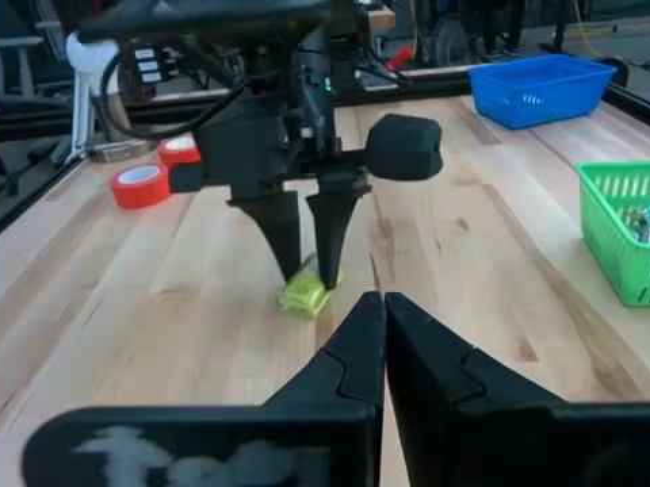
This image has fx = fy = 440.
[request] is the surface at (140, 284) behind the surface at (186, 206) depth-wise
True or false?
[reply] False.
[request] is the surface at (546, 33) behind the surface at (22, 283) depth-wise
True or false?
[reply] True.
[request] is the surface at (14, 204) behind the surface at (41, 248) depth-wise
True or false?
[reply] True.
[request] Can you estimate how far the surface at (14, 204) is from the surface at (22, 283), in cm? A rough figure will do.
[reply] Somewhere around 17 centimetres.
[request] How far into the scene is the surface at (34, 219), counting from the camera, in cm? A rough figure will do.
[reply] I'd estimate 47 centimetres.
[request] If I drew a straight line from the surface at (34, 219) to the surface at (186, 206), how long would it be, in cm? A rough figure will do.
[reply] That's roughly 16 centimetres.
